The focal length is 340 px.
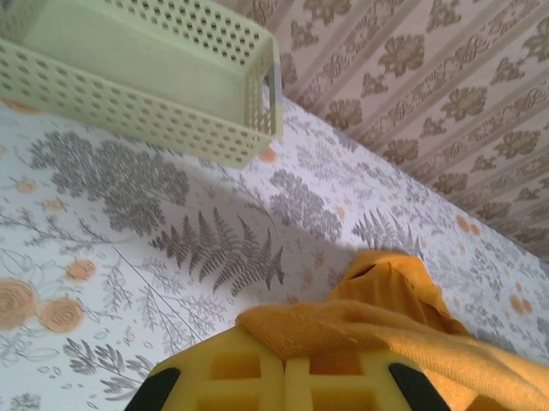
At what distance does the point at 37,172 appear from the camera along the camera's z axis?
0.312m

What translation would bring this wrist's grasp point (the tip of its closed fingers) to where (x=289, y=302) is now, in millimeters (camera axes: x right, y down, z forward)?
(12, 78, 294)

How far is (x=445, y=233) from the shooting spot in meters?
0.632

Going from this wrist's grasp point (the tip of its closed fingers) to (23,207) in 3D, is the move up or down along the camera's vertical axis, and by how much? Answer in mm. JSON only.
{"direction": "up", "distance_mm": 33}

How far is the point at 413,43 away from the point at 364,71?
0.257 ft

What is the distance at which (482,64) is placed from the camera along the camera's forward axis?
49.3 cm

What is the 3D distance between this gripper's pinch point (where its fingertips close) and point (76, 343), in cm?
25.2

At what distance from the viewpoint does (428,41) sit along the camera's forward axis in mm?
480

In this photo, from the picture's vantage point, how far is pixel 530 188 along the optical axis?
669mm

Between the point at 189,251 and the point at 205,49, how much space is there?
1.020 feet

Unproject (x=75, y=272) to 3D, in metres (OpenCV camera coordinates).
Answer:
(-0.177, 0.059, 0.290)

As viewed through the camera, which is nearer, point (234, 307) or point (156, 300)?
point (156, 300)

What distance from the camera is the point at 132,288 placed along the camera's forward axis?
0.308 meters

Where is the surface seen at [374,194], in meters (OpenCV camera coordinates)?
(0.165, -0.019, 0.570)

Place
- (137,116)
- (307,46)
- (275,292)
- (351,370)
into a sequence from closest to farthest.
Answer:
(351,370) < (137,116) < (275,292) < (307,46)

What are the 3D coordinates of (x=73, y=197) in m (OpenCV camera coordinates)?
(-0.196, -0.008, 0.318)

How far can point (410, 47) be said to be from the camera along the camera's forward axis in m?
0.491

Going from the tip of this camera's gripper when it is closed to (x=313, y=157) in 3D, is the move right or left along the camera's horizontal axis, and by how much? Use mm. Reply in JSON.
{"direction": "right", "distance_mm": 55}

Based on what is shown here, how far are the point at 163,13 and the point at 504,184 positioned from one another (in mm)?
689

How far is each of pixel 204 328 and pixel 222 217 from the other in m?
0.126

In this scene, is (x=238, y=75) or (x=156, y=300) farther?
(x=238, y=75)

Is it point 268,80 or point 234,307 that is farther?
point 268,80

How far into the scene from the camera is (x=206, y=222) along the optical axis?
38.0 centimetres

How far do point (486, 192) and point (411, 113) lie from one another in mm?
273

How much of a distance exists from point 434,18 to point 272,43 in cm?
22.6

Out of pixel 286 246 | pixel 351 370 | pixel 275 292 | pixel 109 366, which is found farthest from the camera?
pixel 286 246

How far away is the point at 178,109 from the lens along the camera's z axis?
0.334 metres
